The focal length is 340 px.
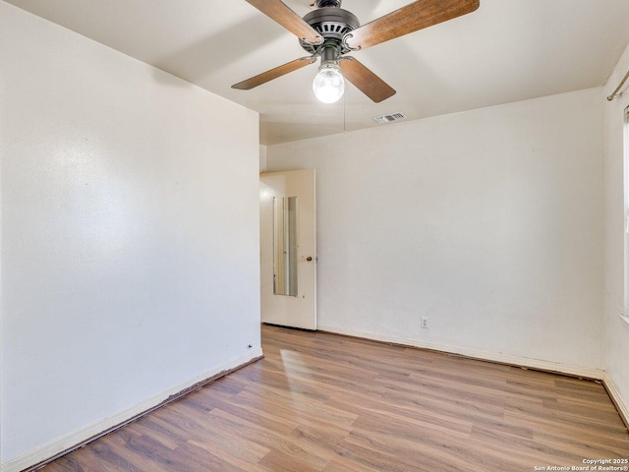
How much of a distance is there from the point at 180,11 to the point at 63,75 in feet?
2.77

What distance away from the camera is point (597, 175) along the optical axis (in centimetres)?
284

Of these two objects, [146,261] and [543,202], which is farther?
[543,202]

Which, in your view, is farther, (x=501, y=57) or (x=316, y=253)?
(x=316, y=253)

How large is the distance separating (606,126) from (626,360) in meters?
1.80

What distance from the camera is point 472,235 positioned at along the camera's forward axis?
3.38m

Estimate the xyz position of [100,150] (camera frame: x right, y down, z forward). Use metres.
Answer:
(-1.40, -0.56, 2.21)

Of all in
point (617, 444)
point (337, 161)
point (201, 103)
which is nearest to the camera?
point (617, 444)

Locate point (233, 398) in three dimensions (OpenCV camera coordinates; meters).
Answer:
(-0.63, 1.26, 2.61)

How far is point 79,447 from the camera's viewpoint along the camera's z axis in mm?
2039

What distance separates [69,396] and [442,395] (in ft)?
8.41

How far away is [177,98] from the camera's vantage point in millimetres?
2668

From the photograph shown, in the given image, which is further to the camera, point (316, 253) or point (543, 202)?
point (316, 253)

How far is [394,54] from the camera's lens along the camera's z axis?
7.48 ft

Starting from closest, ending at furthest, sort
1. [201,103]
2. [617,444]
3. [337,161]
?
1. [617,444]
2. [201,103]
3. [337,161]

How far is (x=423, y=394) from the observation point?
2.66m

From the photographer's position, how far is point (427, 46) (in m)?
2.19

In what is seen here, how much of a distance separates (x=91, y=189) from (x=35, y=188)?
0.29 metres

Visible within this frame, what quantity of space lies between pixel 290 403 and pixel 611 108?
3.34 meters

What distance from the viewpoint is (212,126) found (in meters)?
2.98

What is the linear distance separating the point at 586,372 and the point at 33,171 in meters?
4.32

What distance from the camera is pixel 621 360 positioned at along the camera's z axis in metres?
2.38

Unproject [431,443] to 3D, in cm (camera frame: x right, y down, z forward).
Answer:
(71, 125, 204)
